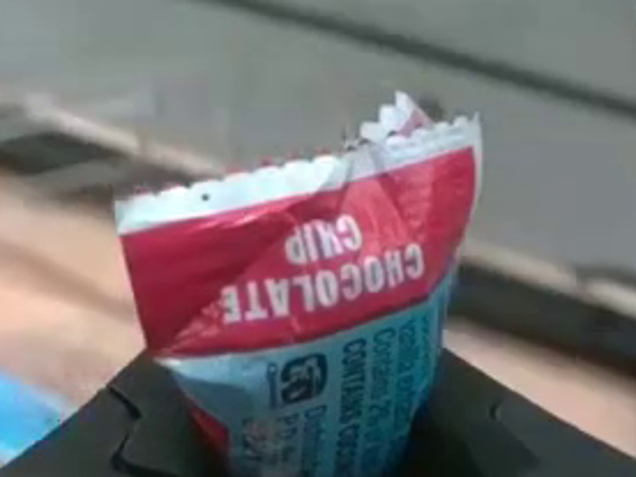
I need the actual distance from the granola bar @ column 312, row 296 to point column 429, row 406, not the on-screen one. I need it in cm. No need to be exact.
approx. 2 cm
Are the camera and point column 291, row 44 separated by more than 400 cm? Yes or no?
no
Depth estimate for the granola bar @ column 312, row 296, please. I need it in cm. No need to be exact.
approx. 6 cm
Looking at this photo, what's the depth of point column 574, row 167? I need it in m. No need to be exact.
approx. 1.68 m
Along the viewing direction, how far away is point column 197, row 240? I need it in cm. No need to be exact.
approx. 6 cm
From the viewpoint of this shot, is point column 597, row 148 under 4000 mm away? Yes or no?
yes
